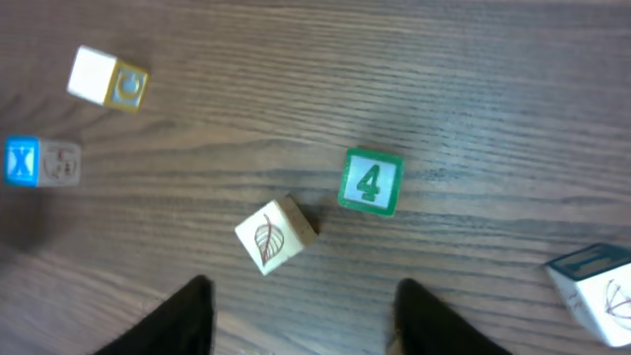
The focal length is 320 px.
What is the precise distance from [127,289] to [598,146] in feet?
0.998

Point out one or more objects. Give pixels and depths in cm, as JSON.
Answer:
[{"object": "leaf cube", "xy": [274, 235], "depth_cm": 17.0}]

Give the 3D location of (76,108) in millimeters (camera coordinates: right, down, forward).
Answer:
(-180, -51, 242)

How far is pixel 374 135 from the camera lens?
0.617 feet

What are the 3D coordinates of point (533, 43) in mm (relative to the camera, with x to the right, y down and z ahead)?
(117, -70, 168)

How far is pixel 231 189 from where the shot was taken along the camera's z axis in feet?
0.690

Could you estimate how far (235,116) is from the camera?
0.687 feet

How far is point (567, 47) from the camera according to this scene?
16.4 cm

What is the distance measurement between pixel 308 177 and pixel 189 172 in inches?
3.28

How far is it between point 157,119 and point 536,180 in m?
0.238

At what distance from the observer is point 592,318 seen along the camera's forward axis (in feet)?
0.454

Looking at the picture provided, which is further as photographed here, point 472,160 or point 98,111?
point 98,111

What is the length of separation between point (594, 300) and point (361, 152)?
0.119 m

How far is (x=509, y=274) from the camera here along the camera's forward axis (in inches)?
6.71

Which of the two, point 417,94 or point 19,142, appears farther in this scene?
point 19,142

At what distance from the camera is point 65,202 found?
0.801ft

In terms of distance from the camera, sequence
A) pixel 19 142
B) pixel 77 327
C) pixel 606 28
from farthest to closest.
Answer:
pixel 77 327, pixel 19 142, pixel 606 28

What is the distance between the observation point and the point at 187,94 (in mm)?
218
